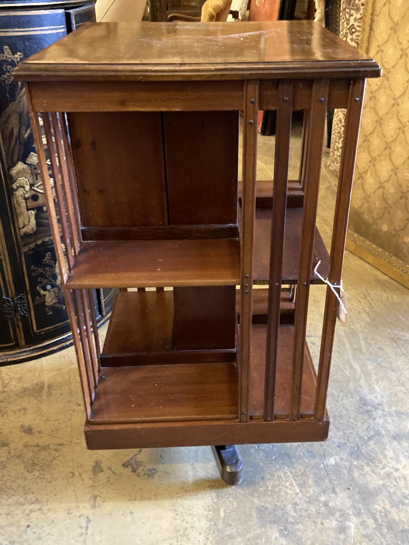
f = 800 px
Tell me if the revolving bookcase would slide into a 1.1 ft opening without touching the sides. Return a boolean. False
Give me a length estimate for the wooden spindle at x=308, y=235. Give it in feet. 2 ft.
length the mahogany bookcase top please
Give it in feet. 2 ft.
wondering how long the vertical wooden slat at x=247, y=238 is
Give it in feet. 2 ft.
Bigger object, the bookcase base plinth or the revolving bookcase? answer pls The revolving bookcase.
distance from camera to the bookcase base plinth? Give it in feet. 5 ft.
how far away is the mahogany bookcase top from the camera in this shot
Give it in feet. 4 ft.
